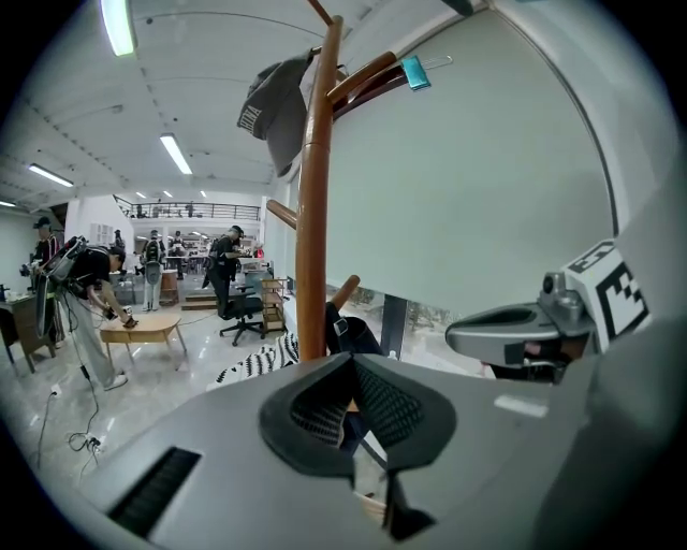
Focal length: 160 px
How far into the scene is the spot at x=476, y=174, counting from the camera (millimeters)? 425 mm
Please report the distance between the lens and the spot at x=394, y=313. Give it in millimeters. 881 mm
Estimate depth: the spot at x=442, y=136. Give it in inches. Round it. 20 in
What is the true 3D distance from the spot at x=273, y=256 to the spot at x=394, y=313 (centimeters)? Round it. 281 cm
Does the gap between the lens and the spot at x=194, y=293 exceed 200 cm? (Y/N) Y
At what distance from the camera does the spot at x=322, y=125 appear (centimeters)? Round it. 14 cm
